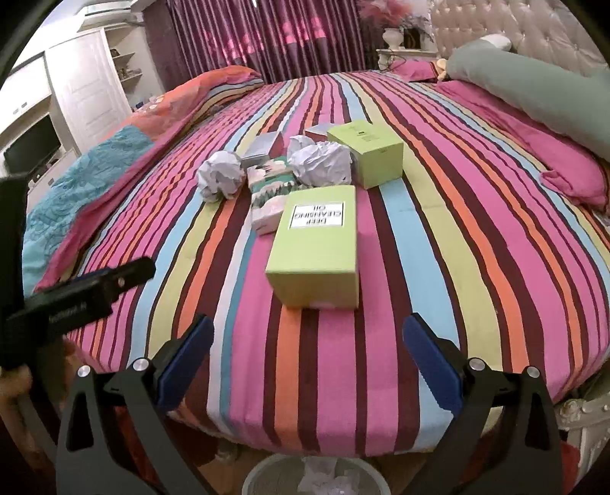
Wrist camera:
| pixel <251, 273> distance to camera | 20.6 centimeters. |
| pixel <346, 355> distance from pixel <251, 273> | 11.0 centimeters. |
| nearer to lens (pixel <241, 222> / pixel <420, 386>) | Pixel <420, 386>. |
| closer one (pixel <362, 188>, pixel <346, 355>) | Pixel <346, 355>. |
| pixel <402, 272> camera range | 17.6 centimeters. |
